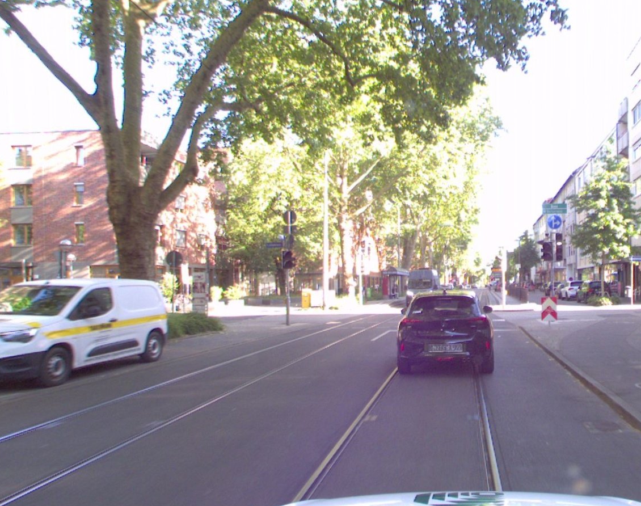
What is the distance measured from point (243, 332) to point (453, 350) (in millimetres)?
12251

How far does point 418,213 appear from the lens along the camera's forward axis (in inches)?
2492

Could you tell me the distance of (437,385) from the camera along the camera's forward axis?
8.17 metres

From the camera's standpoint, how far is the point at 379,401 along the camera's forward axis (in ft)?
23.9

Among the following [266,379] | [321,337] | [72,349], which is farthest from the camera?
[321,337]

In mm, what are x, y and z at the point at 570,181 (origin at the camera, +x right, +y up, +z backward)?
(33887, 9658, -69425)

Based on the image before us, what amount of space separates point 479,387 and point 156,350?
7.90 meters

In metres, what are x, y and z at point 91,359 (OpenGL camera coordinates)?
(-3.96, -1.95, -11.25)

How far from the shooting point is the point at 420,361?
29.1 ft

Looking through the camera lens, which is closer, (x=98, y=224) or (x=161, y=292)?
(x=161, y=292)

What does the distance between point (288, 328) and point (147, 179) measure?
7.88 metres

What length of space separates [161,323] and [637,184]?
37.3 m

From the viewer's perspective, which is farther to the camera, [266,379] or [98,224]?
[98,224]

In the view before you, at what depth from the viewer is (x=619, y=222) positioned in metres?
31.1

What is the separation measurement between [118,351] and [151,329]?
1249 mm

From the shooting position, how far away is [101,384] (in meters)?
10.2

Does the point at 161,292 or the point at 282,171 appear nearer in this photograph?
the point at 161,292

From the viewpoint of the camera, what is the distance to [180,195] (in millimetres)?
17579

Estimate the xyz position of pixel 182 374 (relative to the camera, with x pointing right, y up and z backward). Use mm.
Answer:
(-2313, -2197, -10719)

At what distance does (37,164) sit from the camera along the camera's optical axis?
1933 inches

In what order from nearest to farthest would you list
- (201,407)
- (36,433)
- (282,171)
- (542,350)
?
1. (36,433)
2. (201,407)
3. (542,350)
4. (282,171)

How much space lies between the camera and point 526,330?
1620 centimetres

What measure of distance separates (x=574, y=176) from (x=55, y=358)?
65.2 meters
